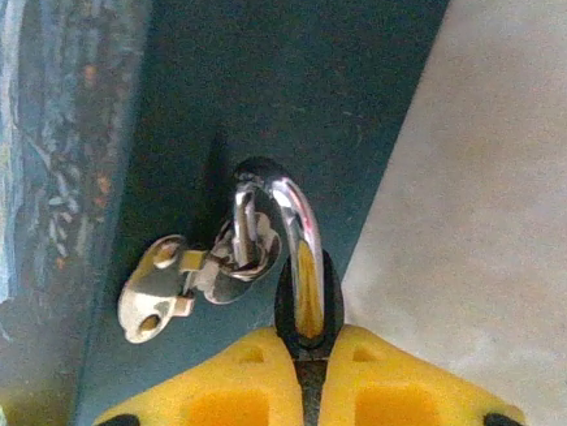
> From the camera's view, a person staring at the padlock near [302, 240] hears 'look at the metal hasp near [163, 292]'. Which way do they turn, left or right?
left
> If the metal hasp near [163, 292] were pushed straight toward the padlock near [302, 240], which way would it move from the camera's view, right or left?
right
